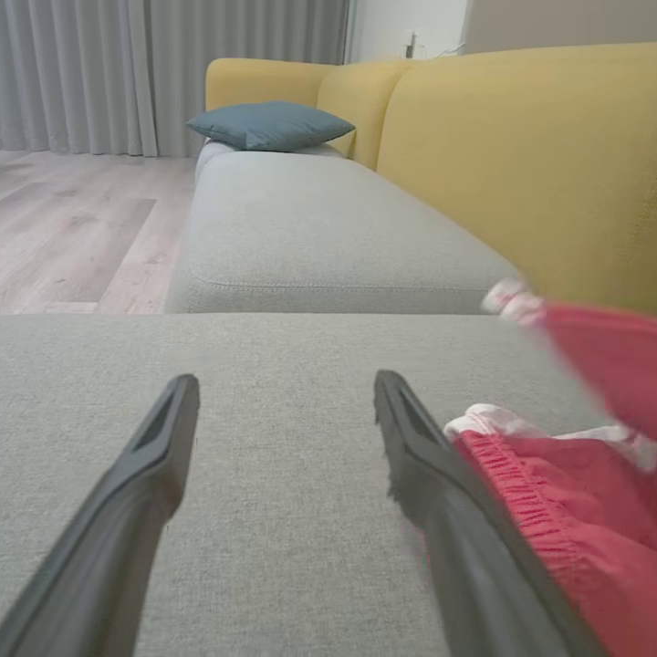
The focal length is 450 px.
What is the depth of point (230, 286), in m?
0.607
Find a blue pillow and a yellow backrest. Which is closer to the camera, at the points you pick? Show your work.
Blue pillow: at (253, 126), depth ~ 156.2 cm
Yellow backrest: at (630, 162), depth ~ 57.1 cm
Comparison: 57.1 < 156.2
Answer: yellow backrest
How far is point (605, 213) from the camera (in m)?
0.608
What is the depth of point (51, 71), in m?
3.109
